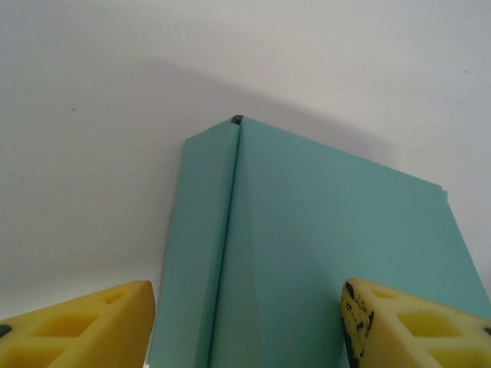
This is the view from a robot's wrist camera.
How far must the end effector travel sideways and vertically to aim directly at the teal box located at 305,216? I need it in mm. Right: 19 mm / up: 16 mm.
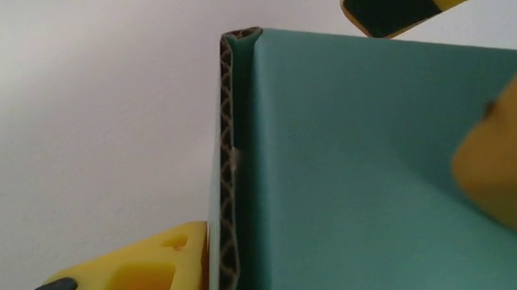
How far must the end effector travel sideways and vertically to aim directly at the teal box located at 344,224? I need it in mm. Right: 18 mm / up: 28 mm.
